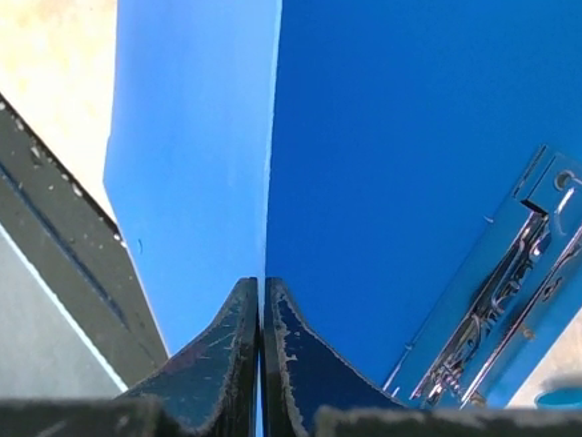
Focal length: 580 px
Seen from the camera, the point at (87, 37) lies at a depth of 41.1 cm.
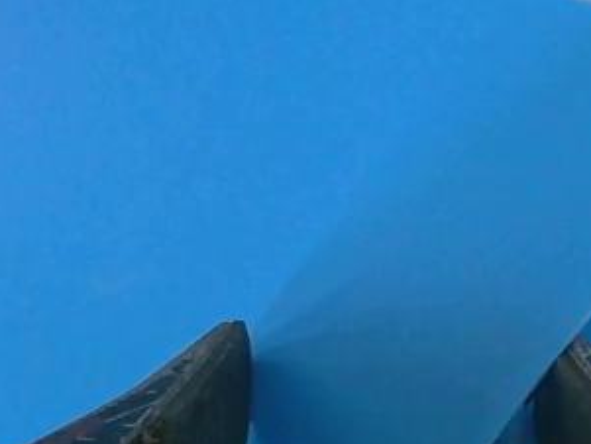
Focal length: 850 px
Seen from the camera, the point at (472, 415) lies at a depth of 12.3 cm.
